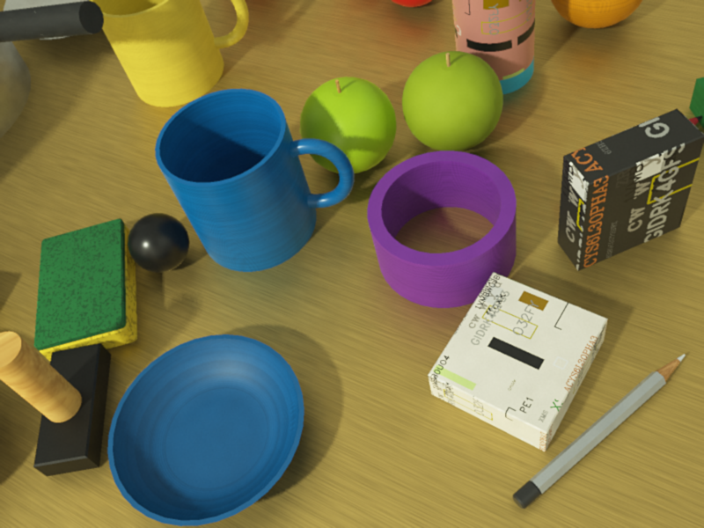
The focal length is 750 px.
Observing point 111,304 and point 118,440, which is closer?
point 118,440

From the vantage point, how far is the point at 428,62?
0.53 m

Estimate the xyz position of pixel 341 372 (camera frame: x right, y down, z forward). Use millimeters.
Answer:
(-6, 69, 473)

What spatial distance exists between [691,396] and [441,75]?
0.26 m

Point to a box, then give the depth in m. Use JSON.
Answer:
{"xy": [518, 359], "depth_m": 0.427}

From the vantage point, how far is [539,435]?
0.41 metres

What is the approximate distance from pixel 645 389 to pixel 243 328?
0.836 ft

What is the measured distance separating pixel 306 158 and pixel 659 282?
275 millimetres

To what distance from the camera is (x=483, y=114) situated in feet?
1.71

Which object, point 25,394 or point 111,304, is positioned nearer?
point 25,394

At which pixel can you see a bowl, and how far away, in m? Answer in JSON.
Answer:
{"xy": [206, 429], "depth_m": 0.462}

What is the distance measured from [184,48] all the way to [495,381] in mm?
382

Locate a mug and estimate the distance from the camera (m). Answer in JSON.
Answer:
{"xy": [255, 200], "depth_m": 0.477}

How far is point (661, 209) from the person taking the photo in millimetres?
465

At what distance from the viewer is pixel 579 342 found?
426 millimetres

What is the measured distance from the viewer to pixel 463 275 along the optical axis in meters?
0.46

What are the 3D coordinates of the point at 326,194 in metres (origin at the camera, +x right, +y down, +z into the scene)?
(-0.018, -0.049, 0.526)

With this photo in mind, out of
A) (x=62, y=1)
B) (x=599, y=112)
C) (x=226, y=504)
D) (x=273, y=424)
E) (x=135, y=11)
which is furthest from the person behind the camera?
(x=62, y=1)

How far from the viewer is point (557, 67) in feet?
1.96

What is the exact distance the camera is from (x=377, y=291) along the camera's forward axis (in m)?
0.50

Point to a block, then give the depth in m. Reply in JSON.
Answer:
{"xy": [87, 423], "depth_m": 0.463}
